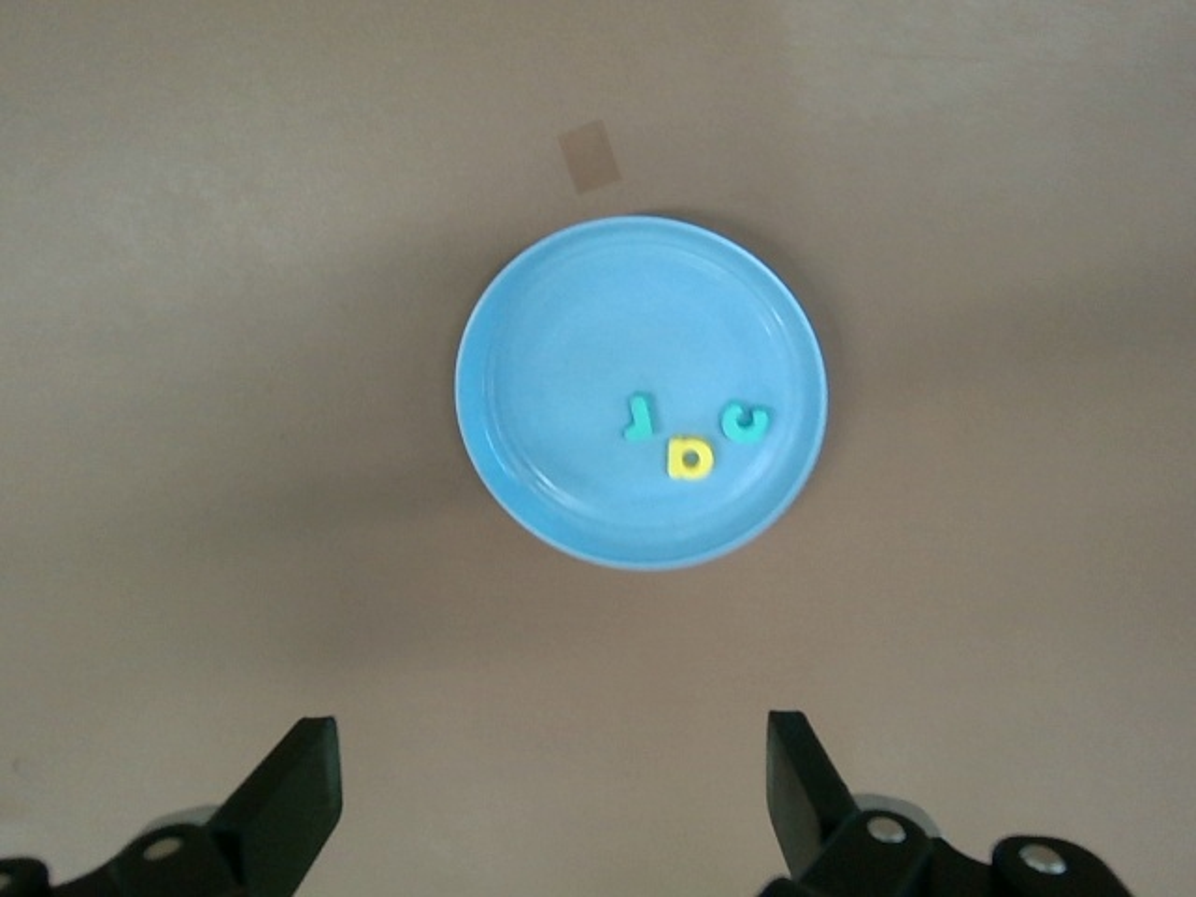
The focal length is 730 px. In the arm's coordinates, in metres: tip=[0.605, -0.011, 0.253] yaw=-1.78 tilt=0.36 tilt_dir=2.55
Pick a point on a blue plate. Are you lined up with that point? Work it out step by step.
Blue plate: at (641, 374)
Where the gripper would land: (649, 375)
Gap right in the image ≈ -0.004 m
Gap up in the image ≈ 0.000 m
Image right, in the arm's axes = (cos(yaw), sin(yaw)) = (cos(-1.78), sin(-1.78)) = (-0.208, -0.978)
Image up, in the arm's axes = (-sin(yaw), cos(yaw)) = (0.978, -0.208)
Move = gap right * image right + gap up * image up = -0.004 * (-0.208, -0.978) + 0.000 * (0.978, -0.208) = (0.001, 0.004) m
Goal = tip + move = (0.605, -0.011) + (0.001, 0.004) = (0.606, -0.007) m
Distance to move = sqrt(0.001^2 + 0.004^2) = 0.004 m
Lined up (within 0.02 m)? 0.004 < 0.02, so yes
